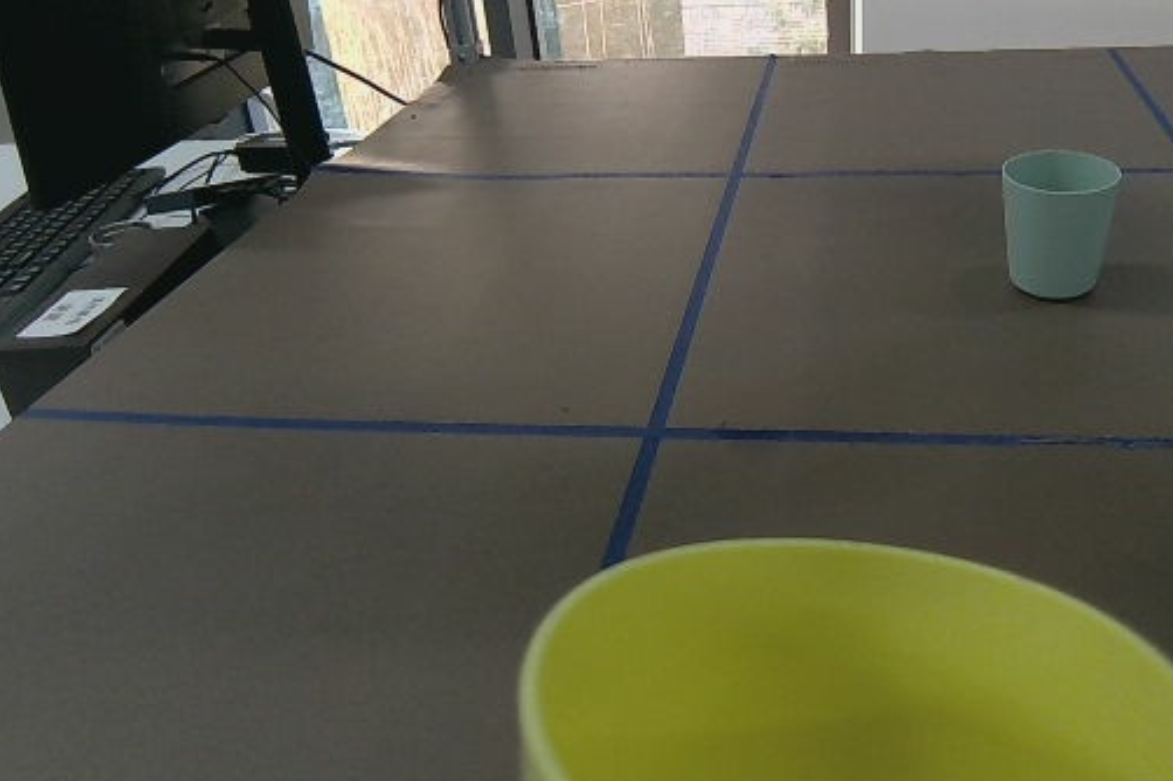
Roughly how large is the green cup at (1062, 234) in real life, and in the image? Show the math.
Physical span ≈ 10.5 cm
Edges: (1062, 150), (1062, 298)
Apparent span = 298 − 150 = 148 px
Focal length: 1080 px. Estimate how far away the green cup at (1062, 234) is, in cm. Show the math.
Distance = focal length × physical span / apparent span = 1080 × 10.5 / 148 = 76.6 cm
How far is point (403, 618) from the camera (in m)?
0.50
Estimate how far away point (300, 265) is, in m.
0.84
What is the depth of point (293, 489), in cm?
58.8
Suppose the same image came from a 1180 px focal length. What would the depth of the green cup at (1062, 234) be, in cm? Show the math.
Distance = focal length × physical span / apparent span = 1180 × 10.5 / 148 = 83.7 cm
